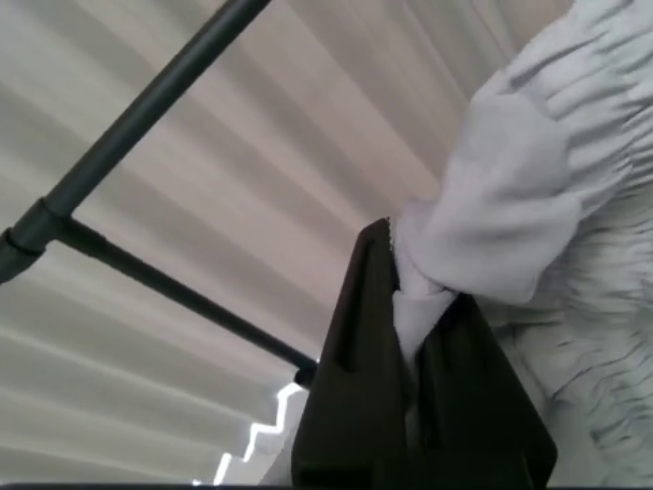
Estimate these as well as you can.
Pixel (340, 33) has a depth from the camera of 101.7 centimeters.
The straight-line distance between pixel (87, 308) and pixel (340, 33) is 92.7 centimeters.
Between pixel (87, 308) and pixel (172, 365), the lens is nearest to pixel (87, 308).
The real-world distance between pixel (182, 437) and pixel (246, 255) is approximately 72.1 centimeters.
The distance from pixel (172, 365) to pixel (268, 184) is 63.2 centimeters.
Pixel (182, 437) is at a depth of 150.4 centimeters.
